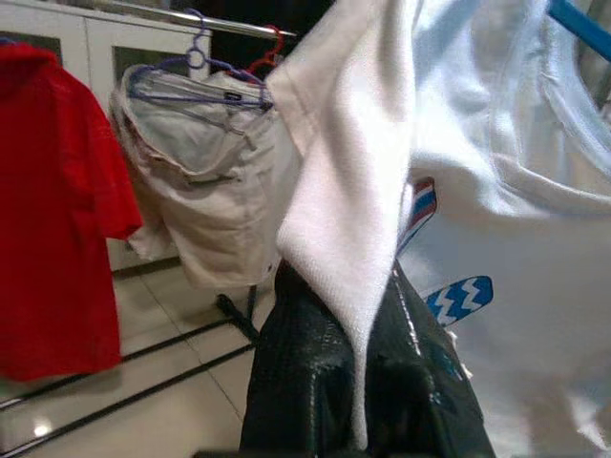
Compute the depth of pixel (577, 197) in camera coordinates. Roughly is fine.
18 cm
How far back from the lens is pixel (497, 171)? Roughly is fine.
18 cm
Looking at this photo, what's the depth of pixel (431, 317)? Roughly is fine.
7 cm
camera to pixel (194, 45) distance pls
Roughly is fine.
78 cm
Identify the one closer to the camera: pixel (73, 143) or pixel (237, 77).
pixel (73, 143)
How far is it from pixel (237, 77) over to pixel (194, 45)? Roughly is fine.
10 cm
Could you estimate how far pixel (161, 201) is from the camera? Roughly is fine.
83 cm
